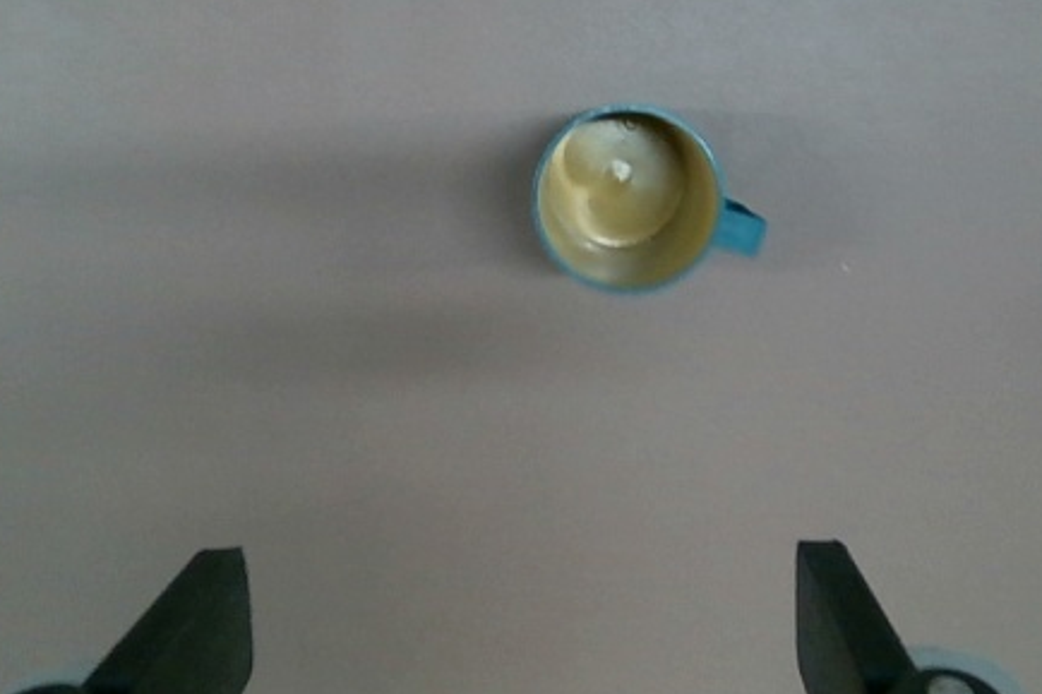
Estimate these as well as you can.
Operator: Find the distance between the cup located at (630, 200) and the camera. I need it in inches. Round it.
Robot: 19 inches
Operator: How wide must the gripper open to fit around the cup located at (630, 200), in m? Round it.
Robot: 0.09 metres
